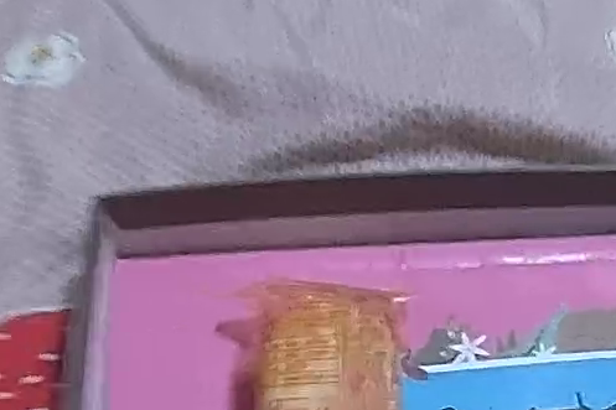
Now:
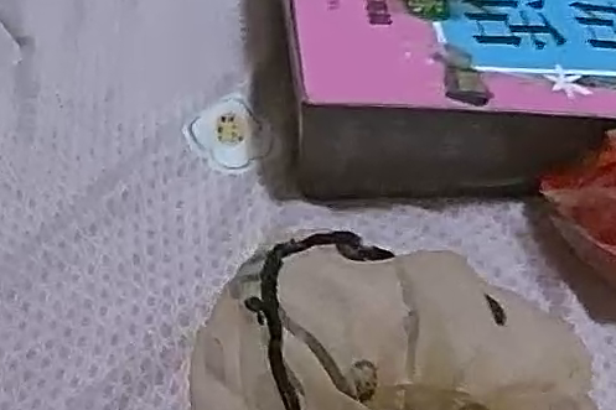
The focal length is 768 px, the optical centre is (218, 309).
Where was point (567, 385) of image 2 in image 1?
out of view
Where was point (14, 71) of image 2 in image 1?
out of view
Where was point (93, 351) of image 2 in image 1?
out of view
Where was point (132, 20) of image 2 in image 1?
out of view
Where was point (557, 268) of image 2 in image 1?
out of view
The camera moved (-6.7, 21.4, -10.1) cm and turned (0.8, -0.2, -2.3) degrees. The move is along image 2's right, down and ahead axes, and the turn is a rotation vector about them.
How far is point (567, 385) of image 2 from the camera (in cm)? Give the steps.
Same point in image 1: out of view, so can't triangulate
Depth ≈ 14.8 cm
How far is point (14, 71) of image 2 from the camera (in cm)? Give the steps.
Same point in image 1: out of view, so can't triangulate
Depth ≈ 27.6 cm
